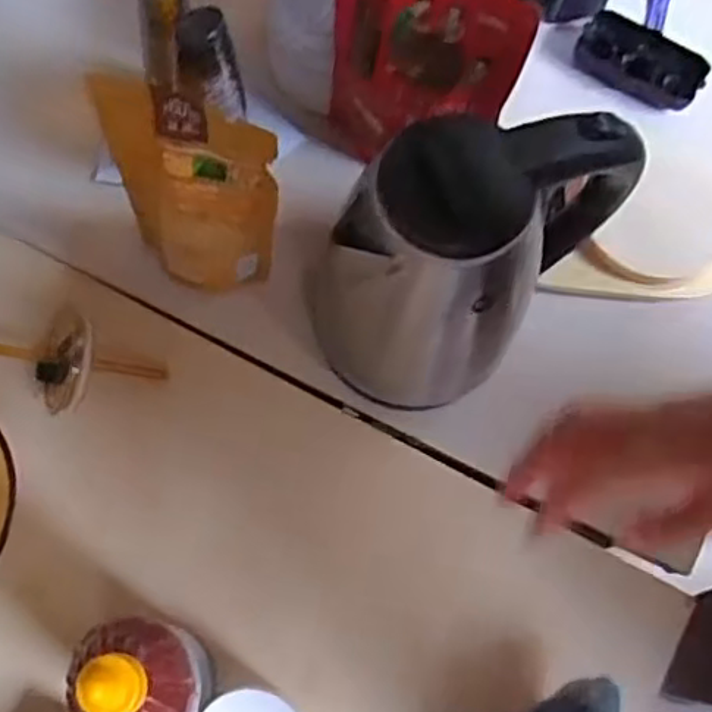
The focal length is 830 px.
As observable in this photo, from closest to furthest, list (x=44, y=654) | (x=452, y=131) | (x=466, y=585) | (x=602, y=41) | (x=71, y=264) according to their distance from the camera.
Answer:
(x=452, y=131) < (x=44, y=654) < (x=466, y=585) < (x=71, y=264) < (x=602, y=41)

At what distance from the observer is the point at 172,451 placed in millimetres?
632

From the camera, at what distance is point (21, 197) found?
717 millimetres

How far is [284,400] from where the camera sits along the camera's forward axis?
0.660m

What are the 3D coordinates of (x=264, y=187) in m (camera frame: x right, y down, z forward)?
(-0.063, -0.111, 0.582)

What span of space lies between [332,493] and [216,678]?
6.52 inches

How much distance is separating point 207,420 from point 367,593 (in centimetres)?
18.3

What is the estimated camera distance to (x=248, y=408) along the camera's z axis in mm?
654

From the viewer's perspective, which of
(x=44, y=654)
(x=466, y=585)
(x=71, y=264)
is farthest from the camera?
(x=71, y=264)

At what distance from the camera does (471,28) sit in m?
0.595

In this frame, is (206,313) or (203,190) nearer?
(203,190)

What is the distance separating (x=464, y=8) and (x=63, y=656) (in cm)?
52.2

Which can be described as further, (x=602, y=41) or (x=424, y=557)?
(x=602, y=41)

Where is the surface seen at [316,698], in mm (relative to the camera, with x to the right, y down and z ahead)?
(-29, 251, 580)

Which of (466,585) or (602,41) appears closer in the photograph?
(466,585)

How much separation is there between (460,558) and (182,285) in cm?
30.9

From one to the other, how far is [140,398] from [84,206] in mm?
193

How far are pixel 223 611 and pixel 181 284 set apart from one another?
263 millimetres

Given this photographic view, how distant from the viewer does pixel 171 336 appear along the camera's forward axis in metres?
0.657

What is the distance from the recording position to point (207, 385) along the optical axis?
25.63 inches

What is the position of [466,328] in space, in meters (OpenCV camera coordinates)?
(0.069, -0.015, 0.544)

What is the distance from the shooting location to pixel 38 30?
809 mm

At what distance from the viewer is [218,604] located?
0.598 m
